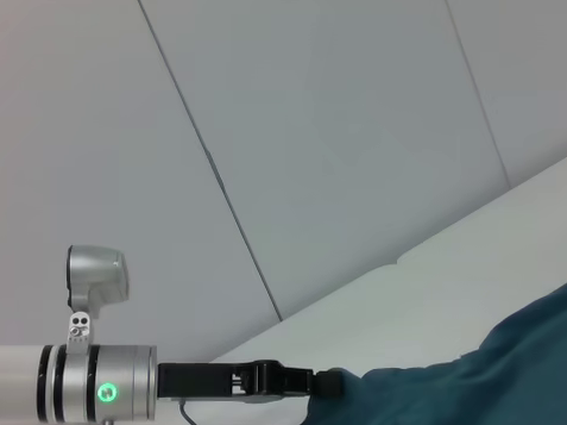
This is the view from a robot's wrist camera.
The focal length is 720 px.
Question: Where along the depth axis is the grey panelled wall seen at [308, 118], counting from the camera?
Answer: ~89.8 cm

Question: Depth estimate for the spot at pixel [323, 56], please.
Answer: ~89.6 cm

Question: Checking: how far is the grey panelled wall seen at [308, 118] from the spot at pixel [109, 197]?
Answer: ~26.1 cm

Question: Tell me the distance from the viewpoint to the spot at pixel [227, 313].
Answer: ~88.5 cm

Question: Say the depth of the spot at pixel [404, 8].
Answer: ~92.9 cm

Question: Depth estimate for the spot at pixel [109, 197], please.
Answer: ~81.5 cm

